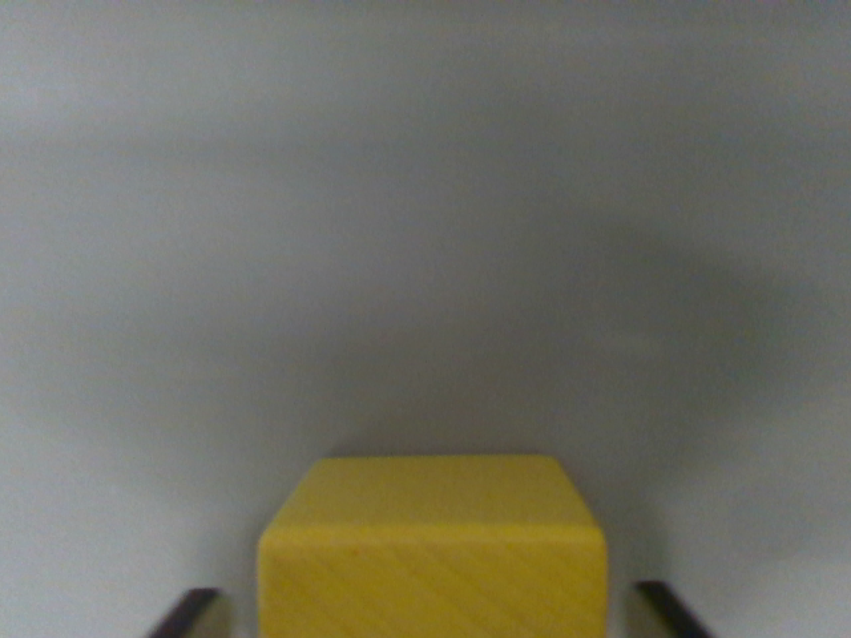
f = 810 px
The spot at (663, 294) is 0cm above the table.
